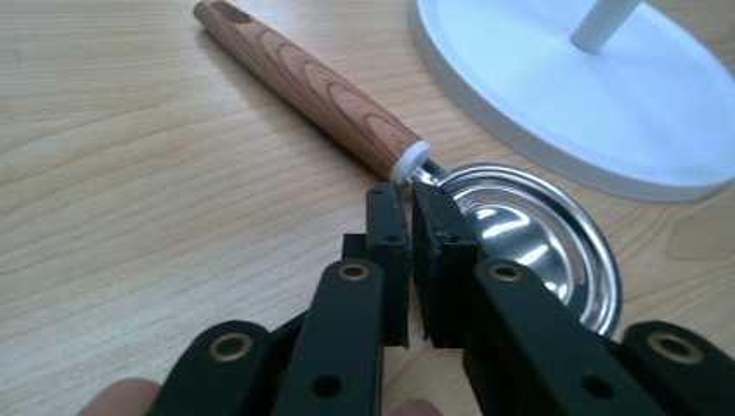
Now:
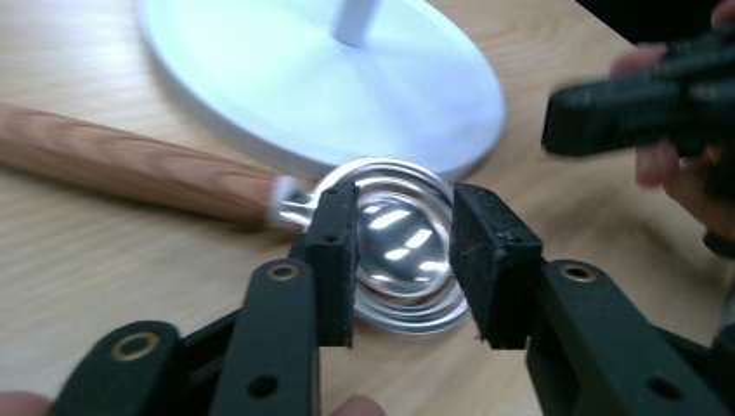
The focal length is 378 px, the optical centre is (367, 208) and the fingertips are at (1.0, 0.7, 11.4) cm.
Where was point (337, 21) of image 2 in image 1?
[579, 26]
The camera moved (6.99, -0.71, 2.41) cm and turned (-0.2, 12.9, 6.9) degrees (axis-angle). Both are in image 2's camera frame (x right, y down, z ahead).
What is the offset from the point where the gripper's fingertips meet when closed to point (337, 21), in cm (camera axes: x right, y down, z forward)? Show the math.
In image 1: (579, 26)
Lens distortion: small
Without the rotation = (579, 26) rotated by (0.2, -12.9, -6.9) degrees = (458, 23)
Shift in x = 458 - 337 = 121 px
Pixels from centre = 458 - 367 = 91 px
Depth = (focal length * move right - pixels from centre * move ahead) / shift = (378 * 6.99 - 91 * 2.41) / 121 = (2642.22 - 219.31) / 121 = 2422.91 / 121 = 20.0 cm
Right of the camera = (x - centre x) * depth / focal length = (337 - 367) * 20.0 / 378 = -1.6 cm
Down from the camera = (y - centre y) * depth / focal length = (21 - 208) * 20.0 / 378 = -9.9 cm
From the fingertips = (right, down, depth) - fingertips = (-1.6, -9.9, 20.0) - (1.0, 0.7, 11.4) = (-2.6, -10.6, 8.6) cm
Between the fingers? no
